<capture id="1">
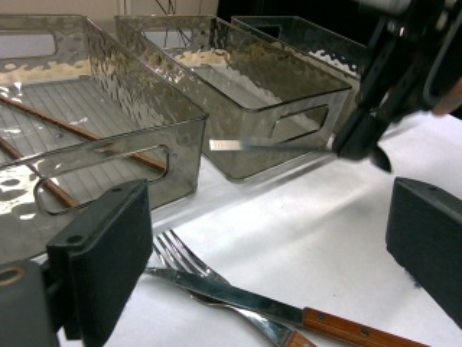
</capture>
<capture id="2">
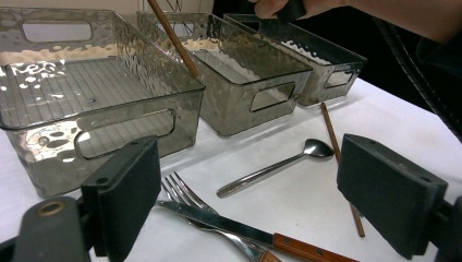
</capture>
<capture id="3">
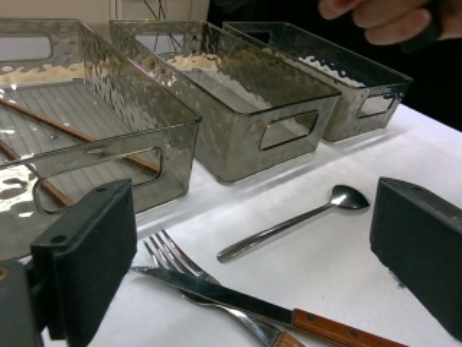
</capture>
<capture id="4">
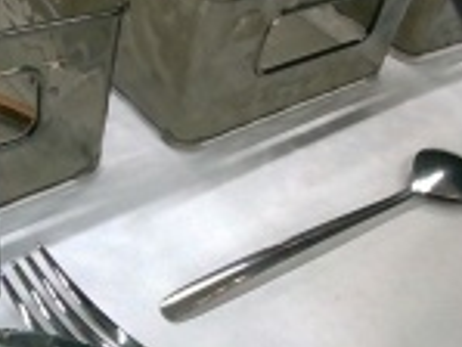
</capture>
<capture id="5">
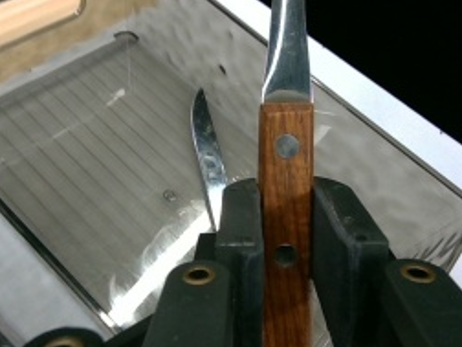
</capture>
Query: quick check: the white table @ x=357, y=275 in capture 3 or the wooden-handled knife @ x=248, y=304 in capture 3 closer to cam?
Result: the wooden-handled knife
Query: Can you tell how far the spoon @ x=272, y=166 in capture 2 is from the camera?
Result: 27.2 cm
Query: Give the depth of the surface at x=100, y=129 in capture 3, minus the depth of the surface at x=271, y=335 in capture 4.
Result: 9.8 cm
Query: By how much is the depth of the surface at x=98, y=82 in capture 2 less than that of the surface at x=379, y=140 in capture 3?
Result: 10.5 cm
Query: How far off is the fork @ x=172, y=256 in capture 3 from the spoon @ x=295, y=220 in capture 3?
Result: 11.3 cm
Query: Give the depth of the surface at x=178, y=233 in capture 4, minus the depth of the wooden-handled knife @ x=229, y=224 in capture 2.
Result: 6.3 cm
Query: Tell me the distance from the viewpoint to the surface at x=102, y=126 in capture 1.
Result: 33.2 cm
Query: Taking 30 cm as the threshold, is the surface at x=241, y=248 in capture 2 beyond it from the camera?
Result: no
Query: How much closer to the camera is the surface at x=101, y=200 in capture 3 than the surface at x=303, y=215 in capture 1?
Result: 19.7 cm
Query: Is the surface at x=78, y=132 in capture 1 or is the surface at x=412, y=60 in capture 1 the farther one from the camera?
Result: the surface at x=78, y=132 in capture 1
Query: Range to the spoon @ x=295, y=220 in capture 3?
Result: 27.7 cm
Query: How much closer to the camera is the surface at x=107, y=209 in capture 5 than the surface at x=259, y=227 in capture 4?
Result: 3.7 cm
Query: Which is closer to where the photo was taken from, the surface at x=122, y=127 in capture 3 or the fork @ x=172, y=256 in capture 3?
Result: the fork @ x=172, y=256 in capture 3
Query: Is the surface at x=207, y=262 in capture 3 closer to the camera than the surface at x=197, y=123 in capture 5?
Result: yes
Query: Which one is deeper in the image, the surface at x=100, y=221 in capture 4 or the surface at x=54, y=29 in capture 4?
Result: the surface at x=100, y=221 in capture 4
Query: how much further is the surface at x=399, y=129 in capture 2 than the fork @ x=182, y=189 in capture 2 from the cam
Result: 18.5 cm
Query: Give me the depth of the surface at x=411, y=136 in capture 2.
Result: 39.9 cm
